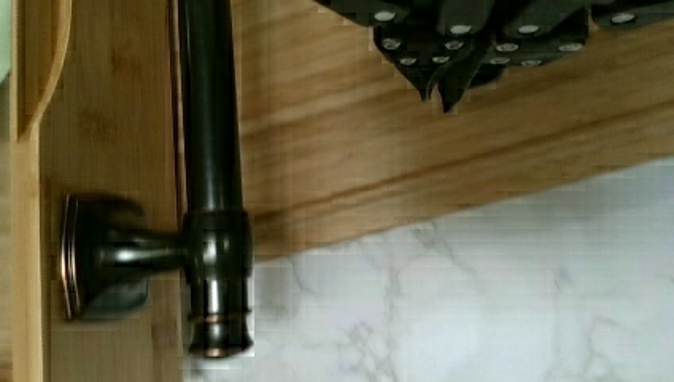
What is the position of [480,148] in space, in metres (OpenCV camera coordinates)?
(0.069, -0.019, 0.247)

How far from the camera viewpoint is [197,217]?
0.193 meters

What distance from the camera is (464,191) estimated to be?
0.246 metres

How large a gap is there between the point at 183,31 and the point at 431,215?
0.144m

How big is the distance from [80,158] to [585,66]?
23.4 cm

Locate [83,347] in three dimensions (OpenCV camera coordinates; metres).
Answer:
(-0.100, 0.062, 0.189)

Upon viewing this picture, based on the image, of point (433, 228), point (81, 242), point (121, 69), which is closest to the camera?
point (81, 242)

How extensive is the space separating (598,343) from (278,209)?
17.6 cm

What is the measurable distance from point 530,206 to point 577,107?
0.054 m

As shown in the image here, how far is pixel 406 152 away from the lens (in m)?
0.254

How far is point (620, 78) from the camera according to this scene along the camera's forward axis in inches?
9.38

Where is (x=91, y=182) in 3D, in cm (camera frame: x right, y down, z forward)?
(-10.5, -0.2, 20.4)

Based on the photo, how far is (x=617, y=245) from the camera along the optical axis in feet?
0.808

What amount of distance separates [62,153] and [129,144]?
0.043 m

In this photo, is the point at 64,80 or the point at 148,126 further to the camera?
the point at 148,126

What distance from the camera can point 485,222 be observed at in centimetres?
25.9

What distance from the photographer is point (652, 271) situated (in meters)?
0.242

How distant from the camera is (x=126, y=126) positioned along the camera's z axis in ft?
0.759

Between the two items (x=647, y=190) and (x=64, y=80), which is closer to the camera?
(x=64, y=80)

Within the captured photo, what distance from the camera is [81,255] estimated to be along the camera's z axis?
0.182 metres

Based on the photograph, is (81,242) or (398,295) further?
(398,295)

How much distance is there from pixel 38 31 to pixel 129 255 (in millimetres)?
96

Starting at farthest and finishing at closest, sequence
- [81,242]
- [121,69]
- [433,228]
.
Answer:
1. [433,228]
2. [121,69]
3. [81,242]
